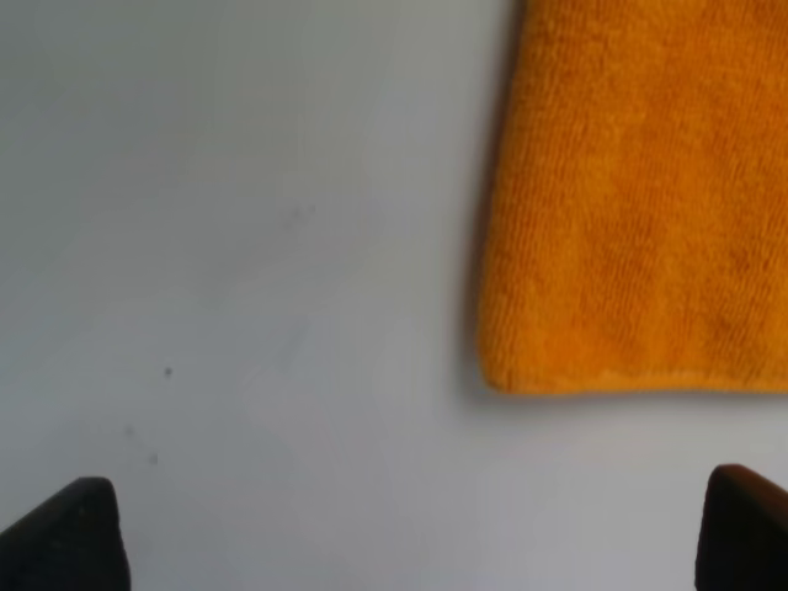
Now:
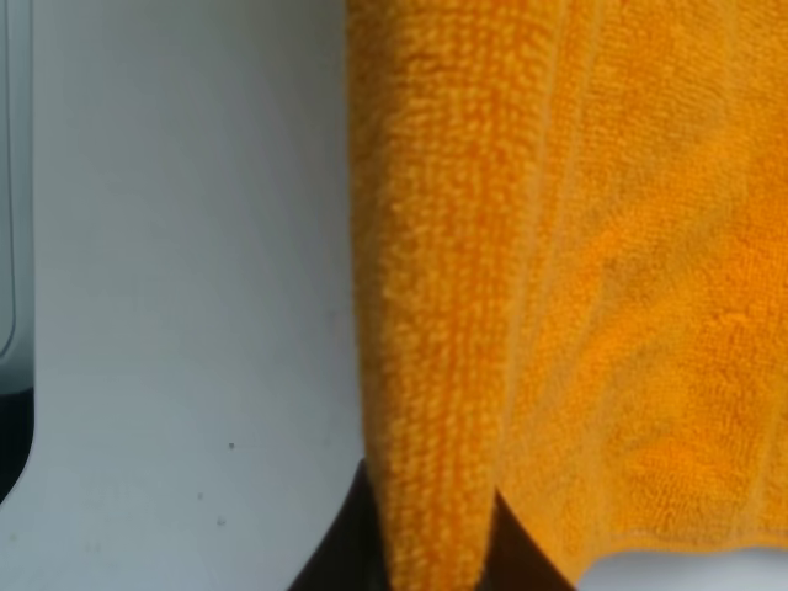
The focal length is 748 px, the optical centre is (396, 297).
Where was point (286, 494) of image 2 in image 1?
[236, 437]
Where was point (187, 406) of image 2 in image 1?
[115, 350]
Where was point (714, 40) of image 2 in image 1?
out of view
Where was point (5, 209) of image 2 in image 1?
out of view
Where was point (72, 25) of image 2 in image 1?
out of view
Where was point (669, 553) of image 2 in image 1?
on the gripper
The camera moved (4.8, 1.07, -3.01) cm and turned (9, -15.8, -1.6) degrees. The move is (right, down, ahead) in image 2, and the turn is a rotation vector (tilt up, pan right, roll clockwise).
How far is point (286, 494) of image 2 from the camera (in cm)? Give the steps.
Match in image 1: (236, 437)
Lens distortion: small
Corrected for the turn = (236, 437) rotated by (-9, 15.8, 1.6) degrees = (437, 558)
Shift in x = 437 - 286 = 151 px
Pixels from centre = 437 - 396 = 41 px
Depth = (focal length * move right - pixels from centre * move ahead) / shift = (748 * 4.8 - 41 * (-3.01)) / 151 = (3590.4 - (-123.41)) / 151 = 3713.81 / 151 = 24.6 cm
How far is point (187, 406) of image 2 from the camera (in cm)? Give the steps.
Match in image 1: (115, 350)
Lens distortion: small
Corrected for the turn = (115, 350) rotated by (-9, 15.8, 1.6) degrees = (327, 459)
Shift in x = 327 - 187 = 140 px
Pixels from centre = 327 - 396 = -69 px
Depth = (focal length * move right - pixels from centre * move ahead) / shift = (748 * 4.8 - (-69) * (-3.01)) / 140 = (3590.4 - 207.69) / 140 = 3382.71 / 140 = 24.2 cm
